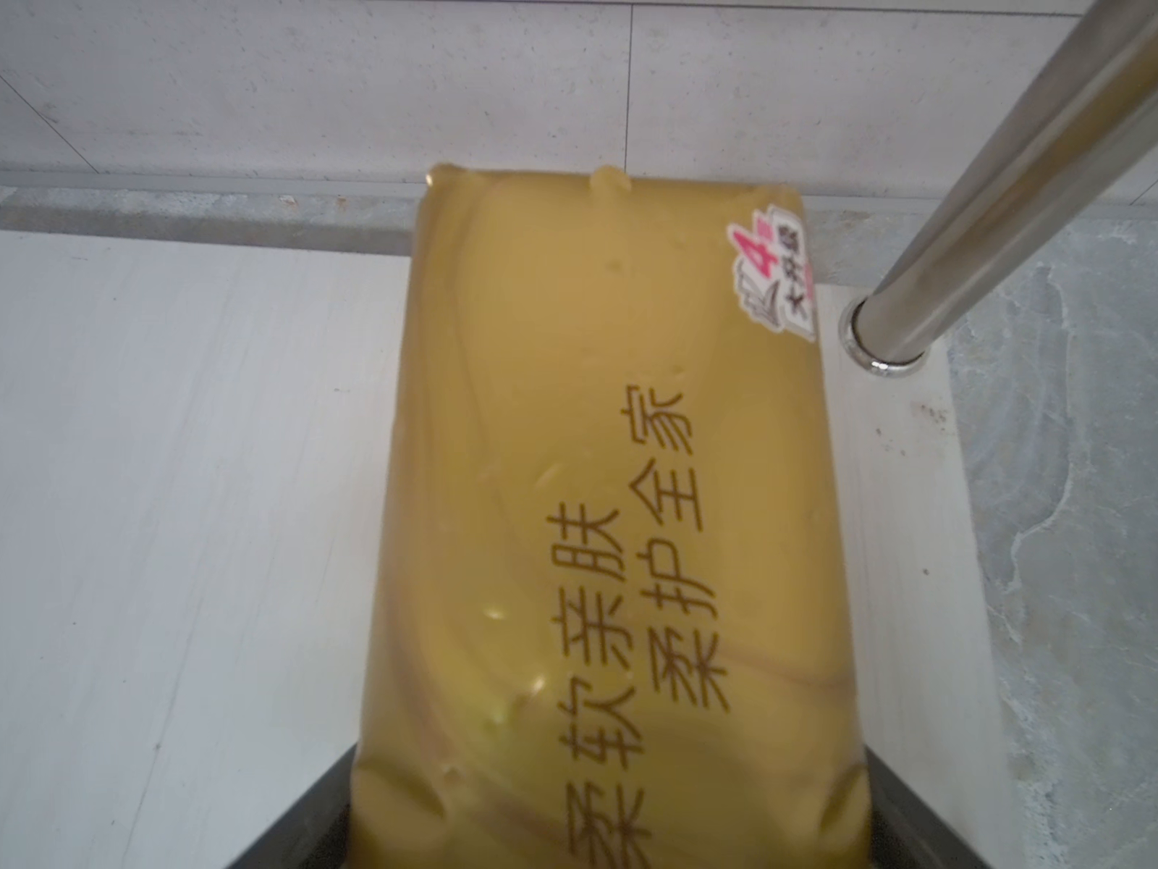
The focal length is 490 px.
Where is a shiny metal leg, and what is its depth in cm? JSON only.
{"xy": [1023, 189], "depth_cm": 10.9}
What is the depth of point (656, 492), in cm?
6.7
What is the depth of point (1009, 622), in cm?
20.6
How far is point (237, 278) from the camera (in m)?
0.184
